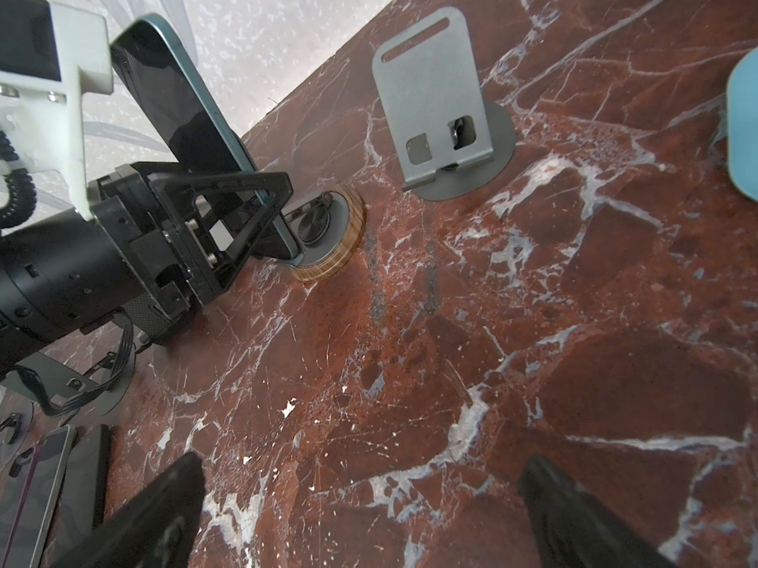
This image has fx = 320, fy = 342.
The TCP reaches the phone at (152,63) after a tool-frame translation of 10.6 centimeters left, 10.8 centimeters up and 14.0 centimeters forward.
